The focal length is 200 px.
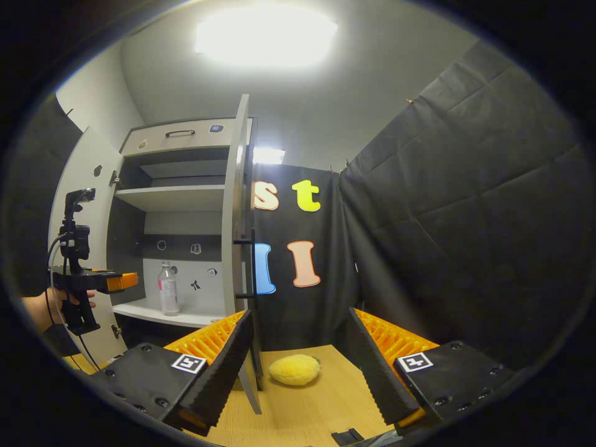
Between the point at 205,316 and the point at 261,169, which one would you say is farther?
the point at 261,169

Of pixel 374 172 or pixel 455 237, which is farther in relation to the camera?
pixel 374 172

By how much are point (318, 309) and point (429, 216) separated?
2.664 feet

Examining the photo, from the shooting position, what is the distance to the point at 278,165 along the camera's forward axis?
128.9 cm

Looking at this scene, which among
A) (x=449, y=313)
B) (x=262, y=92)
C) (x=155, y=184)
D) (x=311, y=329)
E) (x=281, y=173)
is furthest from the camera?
(x=262, y=92)

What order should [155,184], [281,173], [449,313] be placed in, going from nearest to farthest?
[449,313], [155,184], [281,173]

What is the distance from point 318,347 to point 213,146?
46.74 inches

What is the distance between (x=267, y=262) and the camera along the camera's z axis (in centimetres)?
103.8

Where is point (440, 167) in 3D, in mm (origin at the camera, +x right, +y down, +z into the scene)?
(549, -251, 593)

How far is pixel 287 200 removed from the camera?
1.214m

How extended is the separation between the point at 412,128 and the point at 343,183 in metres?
0.695

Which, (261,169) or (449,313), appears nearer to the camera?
(449,313)

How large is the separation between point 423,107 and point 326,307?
128.9 cm

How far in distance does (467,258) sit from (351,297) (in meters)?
0.745

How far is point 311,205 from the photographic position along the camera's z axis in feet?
4.141

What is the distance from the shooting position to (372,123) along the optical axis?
2.028m

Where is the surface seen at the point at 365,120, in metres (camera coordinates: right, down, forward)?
(0.819, -1.419, 2.006)

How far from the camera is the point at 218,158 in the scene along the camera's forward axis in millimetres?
639

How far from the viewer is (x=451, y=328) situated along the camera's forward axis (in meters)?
0.493

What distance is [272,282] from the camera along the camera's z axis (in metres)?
1.009

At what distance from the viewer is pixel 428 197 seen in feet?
2.194

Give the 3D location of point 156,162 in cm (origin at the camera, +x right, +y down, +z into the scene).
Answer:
(-54.5, -27.0, 58.5)

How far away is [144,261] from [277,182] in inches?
36.35
